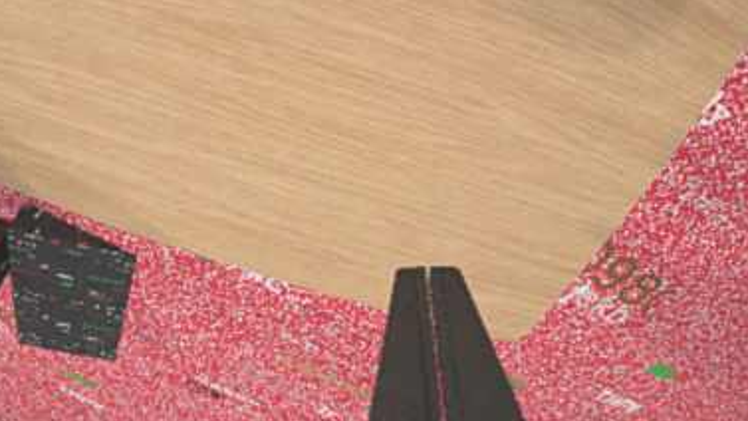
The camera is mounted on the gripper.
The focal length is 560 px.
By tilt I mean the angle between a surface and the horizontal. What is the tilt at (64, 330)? approx. 16°
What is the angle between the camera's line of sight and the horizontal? approx. 47°
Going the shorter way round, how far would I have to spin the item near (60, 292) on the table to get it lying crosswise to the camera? approx. 63°
